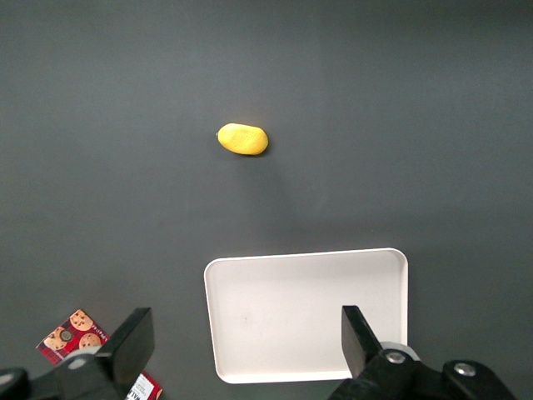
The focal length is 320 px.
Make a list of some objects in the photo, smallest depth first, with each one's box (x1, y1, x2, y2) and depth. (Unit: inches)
yellow lemon: [217, 123, 268, 155], 21.6 in
red cookie box: [36, 309, 162, 400], 24.0 in
white tray: [204, 248, 407, 383], 24.8 in

